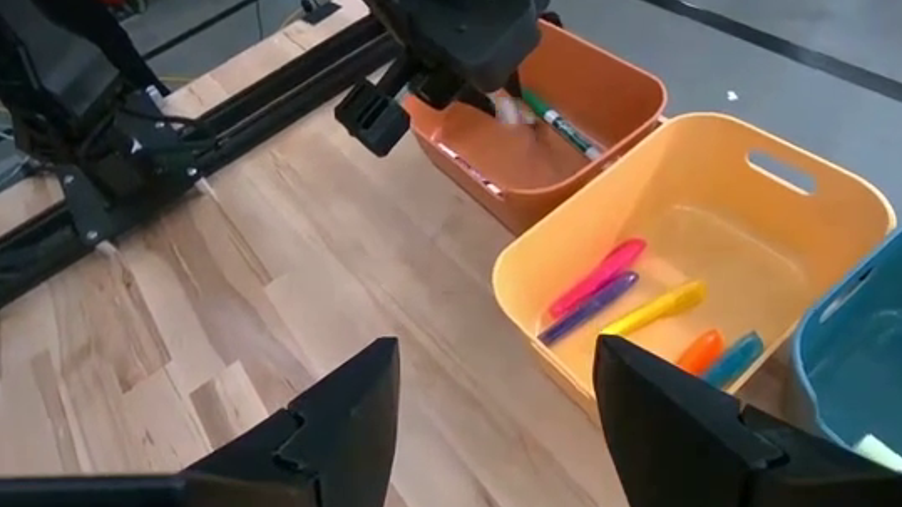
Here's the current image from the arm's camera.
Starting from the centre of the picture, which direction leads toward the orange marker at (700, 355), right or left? Right.
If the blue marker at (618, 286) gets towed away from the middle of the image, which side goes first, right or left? Right.
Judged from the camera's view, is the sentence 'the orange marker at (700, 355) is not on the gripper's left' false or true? True.
